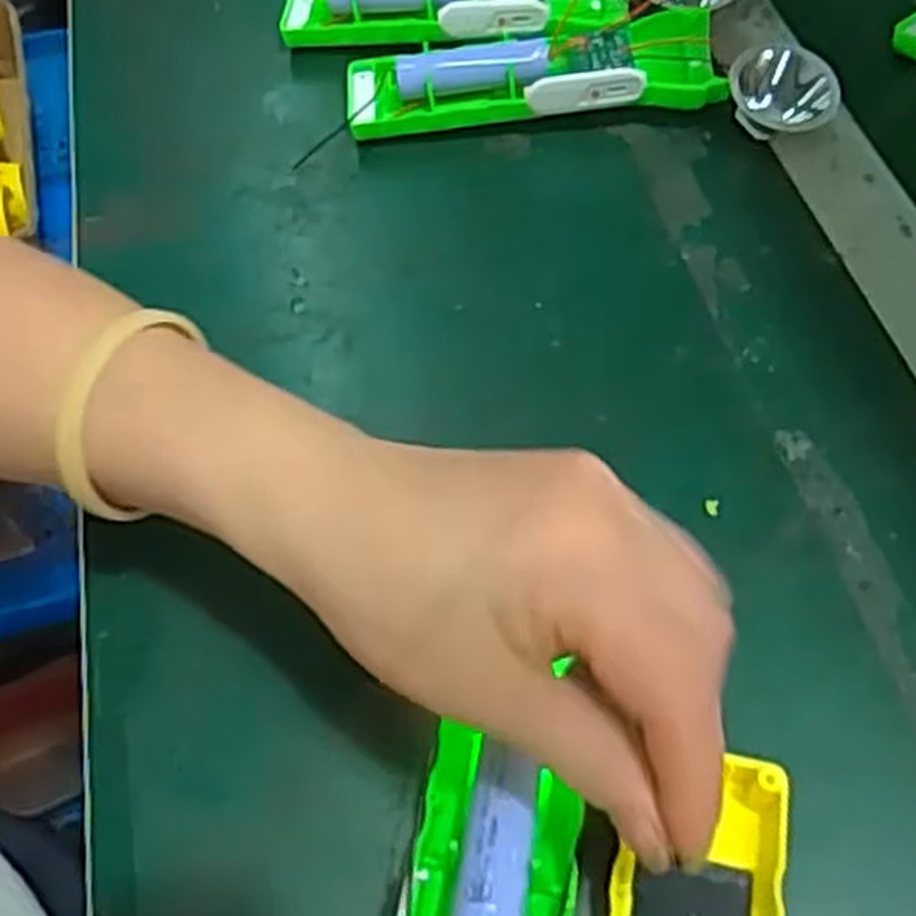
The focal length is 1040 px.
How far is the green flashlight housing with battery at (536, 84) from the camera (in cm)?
46.1
